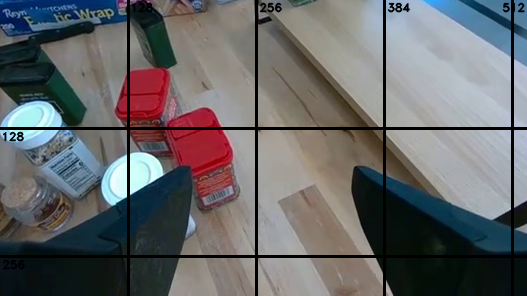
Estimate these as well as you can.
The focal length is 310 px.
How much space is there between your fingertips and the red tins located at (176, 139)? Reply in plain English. Distance from the fingertips to the red tins located at (176, 139): 176 mm.
